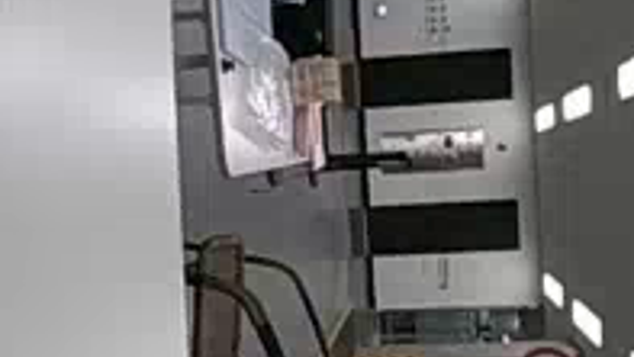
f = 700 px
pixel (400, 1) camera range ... 905.7 cm
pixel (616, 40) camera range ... 589.4 cm
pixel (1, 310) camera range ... 39.2 cm
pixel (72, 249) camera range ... 47.2 cm
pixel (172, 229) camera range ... 63.9 cm
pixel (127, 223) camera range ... 55.3 cm
